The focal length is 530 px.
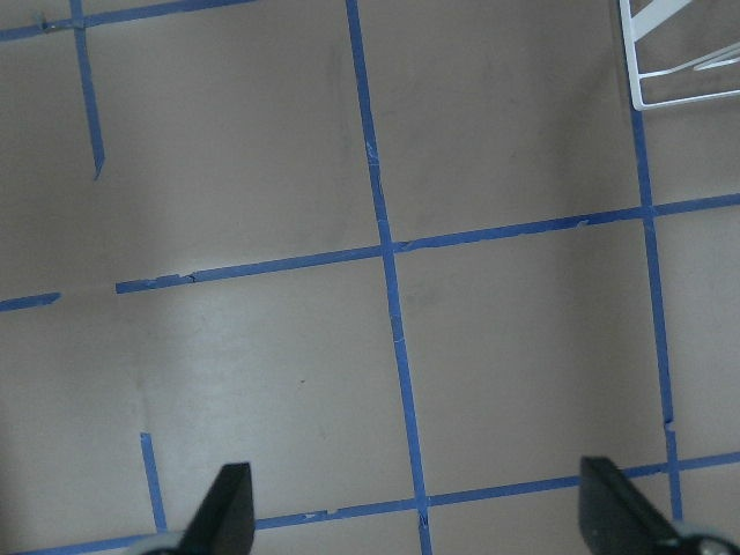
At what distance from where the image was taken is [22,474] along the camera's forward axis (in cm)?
50.1

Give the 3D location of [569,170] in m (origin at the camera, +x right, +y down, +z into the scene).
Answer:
(0.174, -0.094, 0.483)

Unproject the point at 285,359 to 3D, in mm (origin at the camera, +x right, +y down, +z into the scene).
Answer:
(-85, 79, 494)

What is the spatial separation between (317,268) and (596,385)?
11.02 inches

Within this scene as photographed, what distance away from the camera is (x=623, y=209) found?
485 mm

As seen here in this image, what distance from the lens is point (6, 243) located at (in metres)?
0.486

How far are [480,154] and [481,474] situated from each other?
0.976 ft

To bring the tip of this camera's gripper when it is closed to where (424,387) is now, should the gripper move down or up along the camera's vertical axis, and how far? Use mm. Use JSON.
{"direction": "down", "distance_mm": 46}

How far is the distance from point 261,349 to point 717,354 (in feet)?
1.386

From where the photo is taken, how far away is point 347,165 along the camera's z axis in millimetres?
482

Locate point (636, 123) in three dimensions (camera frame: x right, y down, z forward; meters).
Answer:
(0.234, -0.136, 0.480)

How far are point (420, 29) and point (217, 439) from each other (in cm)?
41.7

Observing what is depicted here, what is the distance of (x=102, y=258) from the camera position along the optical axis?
487mm

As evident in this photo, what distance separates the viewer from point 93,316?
0.491 meters

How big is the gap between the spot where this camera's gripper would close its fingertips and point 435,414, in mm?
349

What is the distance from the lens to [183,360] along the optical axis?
494 millimetres

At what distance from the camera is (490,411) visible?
498 mm

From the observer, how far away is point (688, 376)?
0.496m

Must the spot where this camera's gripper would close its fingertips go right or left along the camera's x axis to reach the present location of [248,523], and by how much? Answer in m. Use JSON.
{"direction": "left", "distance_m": 0.044}

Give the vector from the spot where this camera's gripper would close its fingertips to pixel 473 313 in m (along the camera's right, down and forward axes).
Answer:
(0.078, -0.023, 0.332)

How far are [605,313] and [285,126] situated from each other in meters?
0.338

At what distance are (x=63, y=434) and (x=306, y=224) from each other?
302 mm
